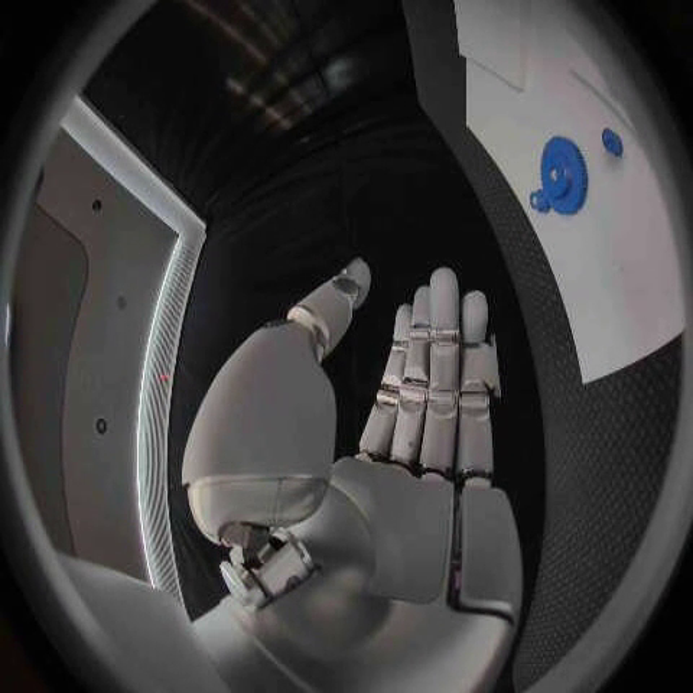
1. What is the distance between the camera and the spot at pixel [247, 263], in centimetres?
Approx. 108.2 centimetres.
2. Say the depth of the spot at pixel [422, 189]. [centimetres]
Approx. 74.3 centimetres.
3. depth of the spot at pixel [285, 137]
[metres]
Approx. 1.024 metres.
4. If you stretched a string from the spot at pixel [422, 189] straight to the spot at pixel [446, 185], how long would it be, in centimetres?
Approx. 11.5 centimetres.
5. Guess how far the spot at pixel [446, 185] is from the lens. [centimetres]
Approx. 70.0 centimetres.
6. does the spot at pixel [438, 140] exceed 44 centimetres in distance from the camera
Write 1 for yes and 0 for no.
1
